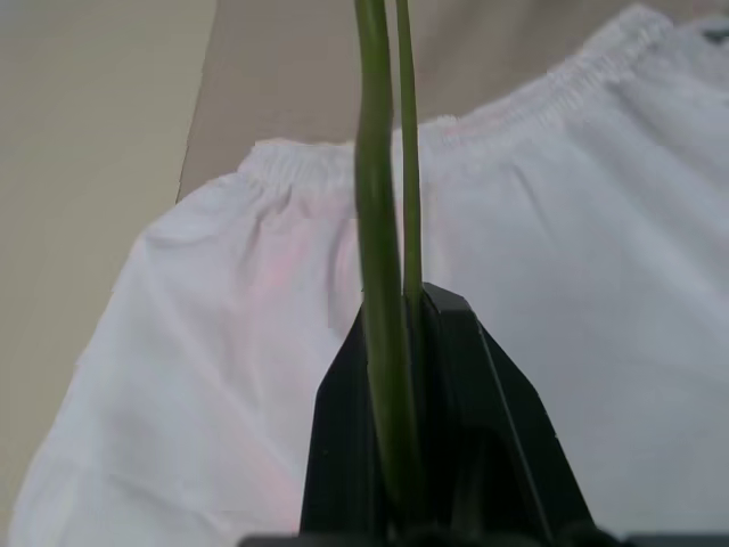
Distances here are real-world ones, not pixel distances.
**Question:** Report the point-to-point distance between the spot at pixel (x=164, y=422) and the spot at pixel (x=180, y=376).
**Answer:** 2.2 cm

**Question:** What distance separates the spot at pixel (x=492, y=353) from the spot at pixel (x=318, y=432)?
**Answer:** 3.0 cm

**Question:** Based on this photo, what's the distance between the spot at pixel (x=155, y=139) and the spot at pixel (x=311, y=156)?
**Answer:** 17.0 cm

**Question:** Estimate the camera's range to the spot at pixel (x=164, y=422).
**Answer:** 20.8 cm

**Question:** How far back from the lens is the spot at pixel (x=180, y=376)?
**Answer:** 21.7 cm

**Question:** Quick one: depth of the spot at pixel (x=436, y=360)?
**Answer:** 7.0 cm

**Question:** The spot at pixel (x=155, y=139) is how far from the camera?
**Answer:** 35.6 cm

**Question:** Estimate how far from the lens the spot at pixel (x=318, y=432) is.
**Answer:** 6.3 cm

